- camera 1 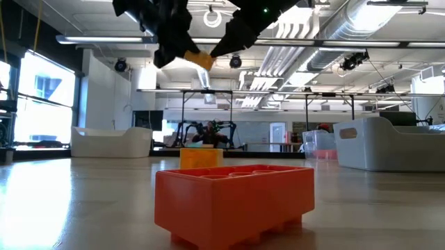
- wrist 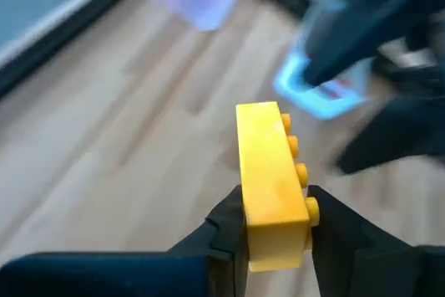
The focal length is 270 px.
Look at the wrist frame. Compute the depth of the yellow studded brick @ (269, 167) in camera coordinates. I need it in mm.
about 99 millimeters

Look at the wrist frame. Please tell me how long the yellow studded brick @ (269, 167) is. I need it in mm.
about 71 millimeters

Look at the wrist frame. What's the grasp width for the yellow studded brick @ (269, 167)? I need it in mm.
about 24 millimeters

